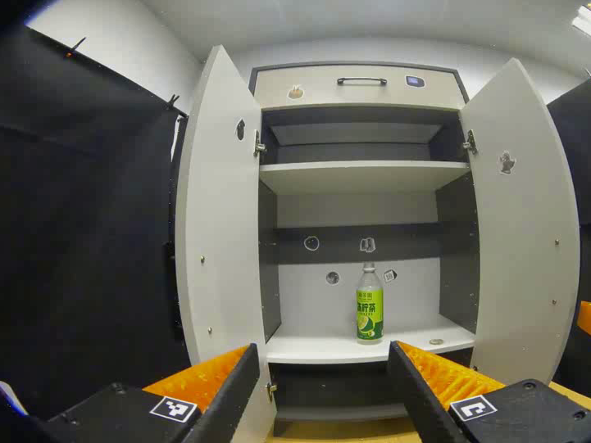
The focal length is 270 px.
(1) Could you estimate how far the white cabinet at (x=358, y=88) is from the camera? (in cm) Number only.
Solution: 51.5
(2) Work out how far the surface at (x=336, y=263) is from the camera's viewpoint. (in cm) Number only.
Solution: 71.1
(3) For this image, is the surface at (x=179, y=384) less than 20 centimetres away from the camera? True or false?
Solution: true
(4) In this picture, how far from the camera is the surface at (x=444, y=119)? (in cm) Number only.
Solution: 53.0
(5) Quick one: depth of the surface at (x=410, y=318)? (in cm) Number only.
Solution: 66.9
